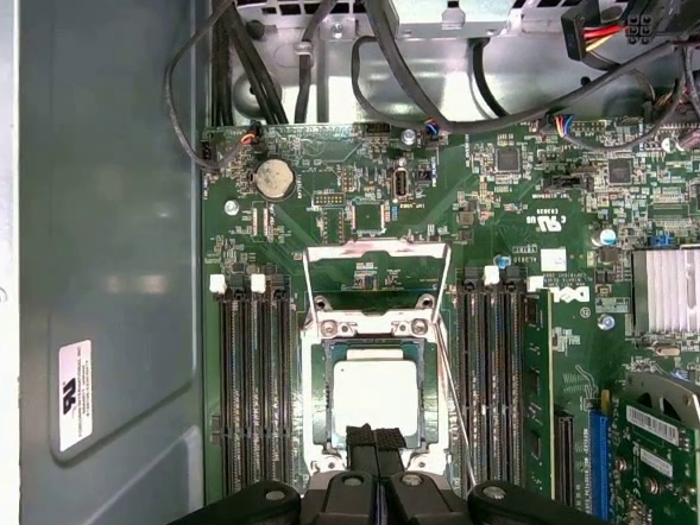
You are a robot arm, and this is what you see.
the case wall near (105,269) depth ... 6.2 inches
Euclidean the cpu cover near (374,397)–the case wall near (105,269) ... 5.6 inches
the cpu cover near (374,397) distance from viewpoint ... 9.4 inches
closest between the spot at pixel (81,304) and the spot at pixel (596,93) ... The spot at pixel (81,304)
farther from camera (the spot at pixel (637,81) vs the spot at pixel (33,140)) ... The spot at pixel (637,81)
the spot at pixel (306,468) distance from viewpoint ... 9.7 inches
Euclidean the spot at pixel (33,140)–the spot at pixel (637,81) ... 10.6 inches
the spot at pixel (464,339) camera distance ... 9.6 inches
